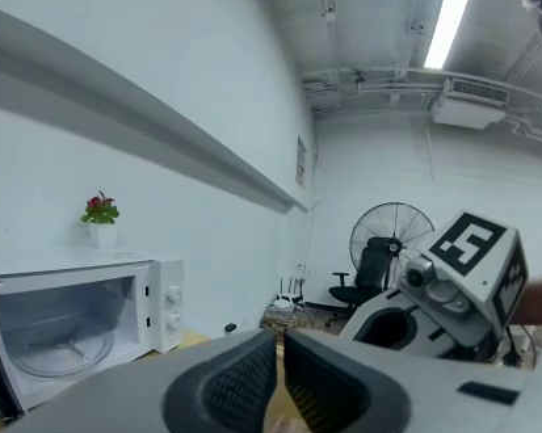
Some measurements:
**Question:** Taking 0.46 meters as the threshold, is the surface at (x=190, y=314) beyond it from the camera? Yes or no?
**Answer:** yes

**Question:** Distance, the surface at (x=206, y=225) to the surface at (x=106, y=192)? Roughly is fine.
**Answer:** 0.6 meters

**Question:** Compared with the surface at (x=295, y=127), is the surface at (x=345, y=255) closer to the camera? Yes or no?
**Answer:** no

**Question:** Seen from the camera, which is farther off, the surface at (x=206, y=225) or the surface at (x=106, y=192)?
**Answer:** the surface at (x=206, y=225)

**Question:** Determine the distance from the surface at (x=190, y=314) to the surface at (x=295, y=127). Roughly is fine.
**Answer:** 2.1 meters

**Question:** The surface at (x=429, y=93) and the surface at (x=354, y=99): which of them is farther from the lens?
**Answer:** the surface at (x=354, y=99)

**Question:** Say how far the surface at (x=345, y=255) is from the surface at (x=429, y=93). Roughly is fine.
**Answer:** 2.6 meters

